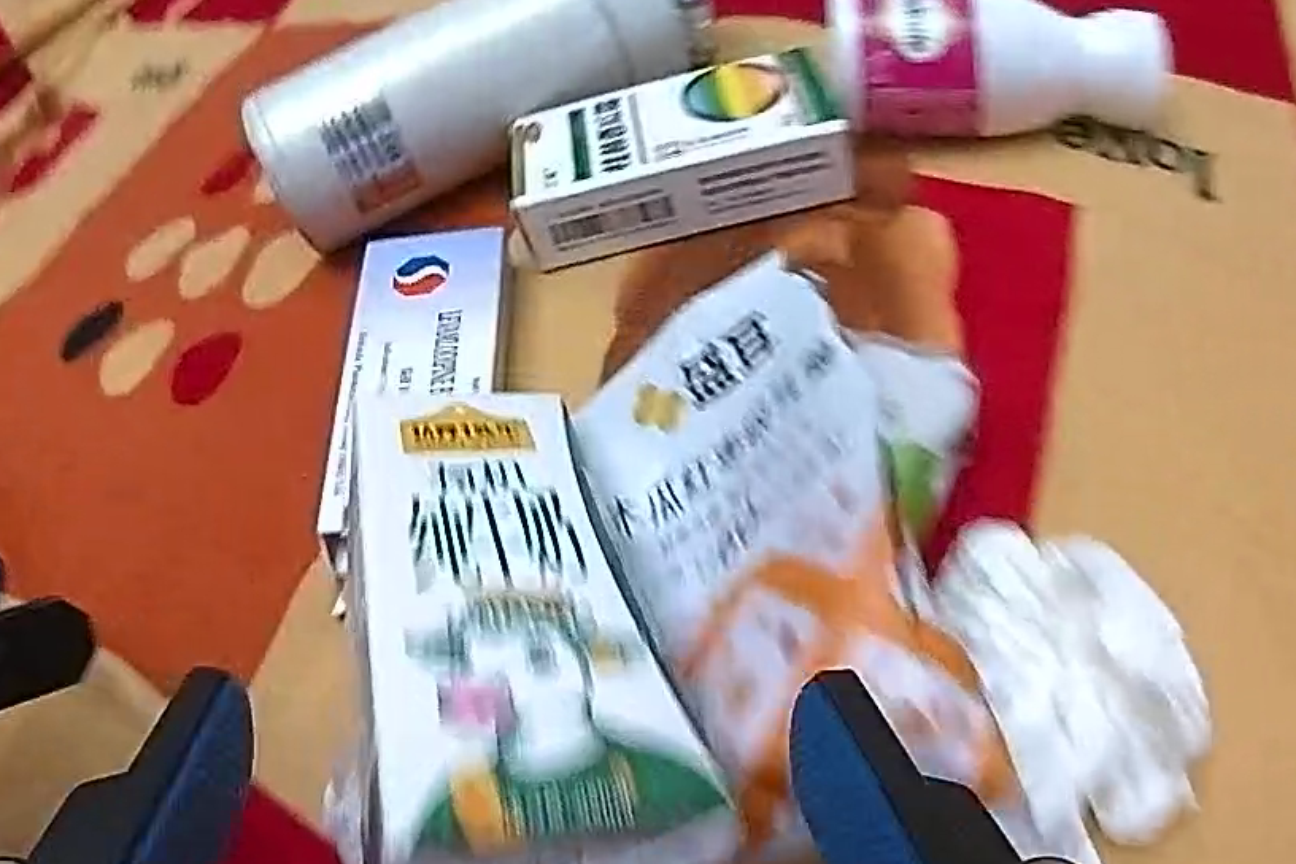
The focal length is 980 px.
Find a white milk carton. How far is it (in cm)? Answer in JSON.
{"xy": [545, 812], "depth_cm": 11.9}
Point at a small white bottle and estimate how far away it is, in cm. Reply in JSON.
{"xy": [925, 59], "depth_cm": 25.7}
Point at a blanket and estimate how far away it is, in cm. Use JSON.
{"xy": [78, 396], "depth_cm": 35.7}
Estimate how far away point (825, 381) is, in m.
0.18
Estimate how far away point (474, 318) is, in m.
0.28
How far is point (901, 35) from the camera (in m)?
0.26
